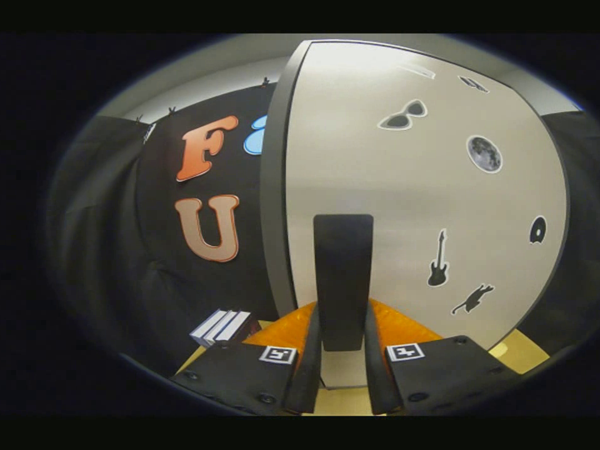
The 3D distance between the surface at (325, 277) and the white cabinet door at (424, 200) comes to 0.088 m.
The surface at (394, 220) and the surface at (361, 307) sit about 0.069 m from each other.
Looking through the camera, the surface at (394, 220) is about 0.126 m away.
